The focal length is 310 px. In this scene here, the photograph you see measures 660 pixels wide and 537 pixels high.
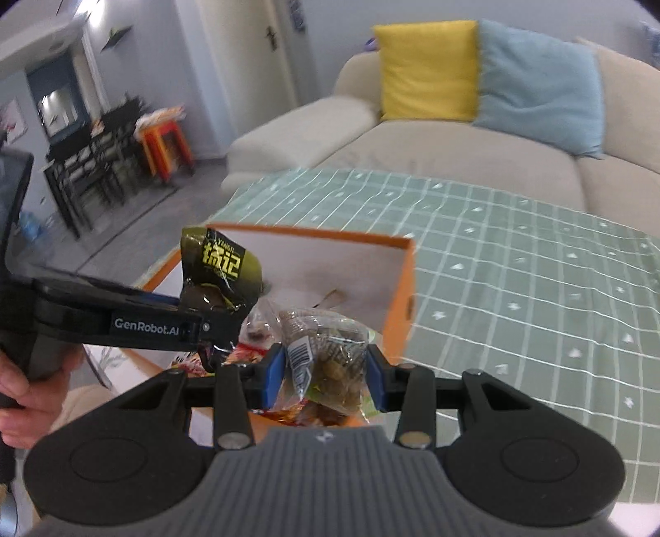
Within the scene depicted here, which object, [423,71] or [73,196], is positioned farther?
[73,196]

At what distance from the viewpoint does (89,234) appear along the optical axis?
2053mm

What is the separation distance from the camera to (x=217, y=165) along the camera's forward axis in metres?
2.278

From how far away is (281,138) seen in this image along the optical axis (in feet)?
2.832

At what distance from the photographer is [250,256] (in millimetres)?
243

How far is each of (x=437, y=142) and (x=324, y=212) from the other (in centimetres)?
43.5

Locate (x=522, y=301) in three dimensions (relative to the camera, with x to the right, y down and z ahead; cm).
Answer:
(26.0, 3.1, 34.9)

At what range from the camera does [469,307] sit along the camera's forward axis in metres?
0.365

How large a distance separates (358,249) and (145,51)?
287.7cm

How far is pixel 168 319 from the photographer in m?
0.129

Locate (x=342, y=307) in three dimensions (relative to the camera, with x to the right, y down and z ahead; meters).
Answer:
(0.021, 0.038, 0.394)

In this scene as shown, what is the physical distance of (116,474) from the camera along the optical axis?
1.51 inches

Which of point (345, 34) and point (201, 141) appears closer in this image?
point (345, 34)

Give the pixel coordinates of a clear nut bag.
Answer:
(330, 351)

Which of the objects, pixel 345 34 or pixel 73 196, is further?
pixel 73 196

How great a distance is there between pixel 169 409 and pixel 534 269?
0.476m

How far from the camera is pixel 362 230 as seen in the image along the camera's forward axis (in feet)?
1.741

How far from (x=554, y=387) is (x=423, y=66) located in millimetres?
1048
